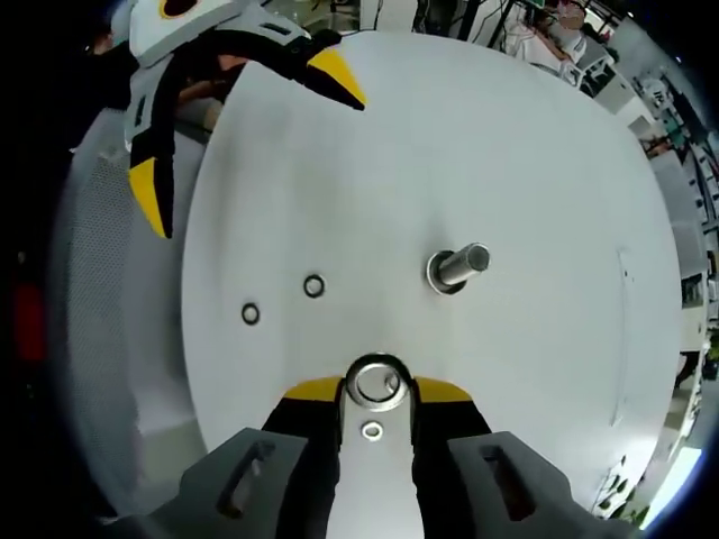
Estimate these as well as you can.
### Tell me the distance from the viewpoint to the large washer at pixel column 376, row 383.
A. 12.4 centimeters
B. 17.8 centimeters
B.

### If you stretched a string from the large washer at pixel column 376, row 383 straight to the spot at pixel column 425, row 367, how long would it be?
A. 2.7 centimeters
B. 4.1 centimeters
B.

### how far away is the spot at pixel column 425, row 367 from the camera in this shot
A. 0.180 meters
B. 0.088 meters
A.

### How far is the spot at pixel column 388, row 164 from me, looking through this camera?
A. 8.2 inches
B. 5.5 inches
A.

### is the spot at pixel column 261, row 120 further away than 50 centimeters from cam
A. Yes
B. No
B.

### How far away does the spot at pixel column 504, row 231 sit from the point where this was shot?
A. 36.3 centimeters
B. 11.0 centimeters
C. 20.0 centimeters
C.

